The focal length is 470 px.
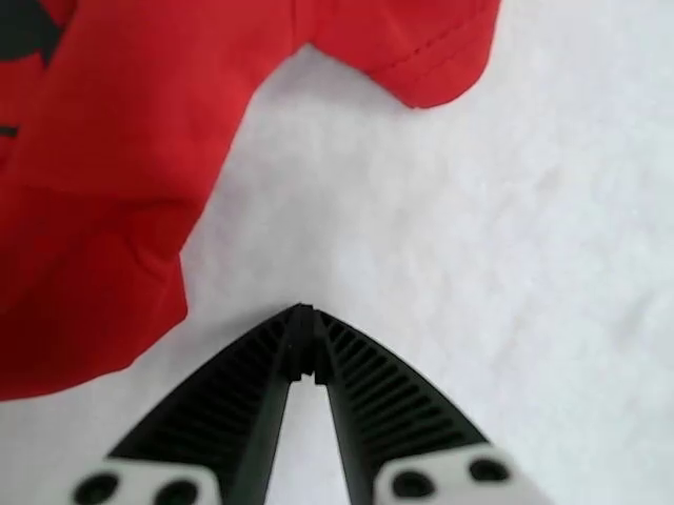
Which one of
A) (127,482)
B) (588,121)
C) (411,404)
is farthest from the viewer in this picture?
(588,121)

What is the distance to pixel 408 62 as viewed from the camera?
0.358ft

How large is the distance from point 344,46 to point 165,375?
9.5 centimetres

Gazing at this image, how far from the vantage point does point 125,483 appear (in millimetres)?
70

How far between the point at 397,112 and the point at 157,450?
9.0 cm

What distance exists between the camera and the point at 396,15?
0.102m

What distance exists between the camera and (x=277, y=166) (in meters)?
0.121

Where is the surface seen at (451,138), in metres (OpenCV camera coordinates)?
(0.028, -0.028, 0.119)

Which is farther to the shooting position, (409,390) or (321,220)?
(321,220)

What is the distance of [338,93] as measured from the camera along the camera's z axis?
0.383 ft

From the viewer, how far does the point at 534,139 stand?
11.9cm

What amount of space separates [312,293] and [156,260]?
0.041 metres

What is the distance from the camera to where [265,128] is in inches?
4.65

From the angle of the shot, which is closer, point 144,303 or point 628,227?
point 144,303

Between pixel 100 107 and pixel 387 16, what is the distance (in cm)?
6.1

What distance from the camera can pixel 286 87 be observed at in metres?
0.117

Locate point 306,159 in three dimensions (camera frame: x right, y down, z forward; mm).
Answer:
(-8, -24, 121)

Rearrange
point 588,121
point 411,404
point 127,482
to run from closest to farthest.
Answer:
point 127,482 < point 411,404 < point 588,121

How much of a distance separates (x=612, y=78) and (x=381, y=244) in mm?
69

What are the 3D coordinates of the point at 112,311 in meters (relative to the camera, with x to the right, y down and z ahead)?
(-0.047, 0.012, 0.099)

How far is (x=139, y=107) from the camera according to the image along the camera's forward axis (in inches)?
3.50

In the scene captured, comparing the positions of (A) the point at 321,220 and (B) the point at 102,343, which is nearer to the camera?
(B) the point at 102,343

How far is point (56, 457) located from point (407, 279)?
0.108 metres
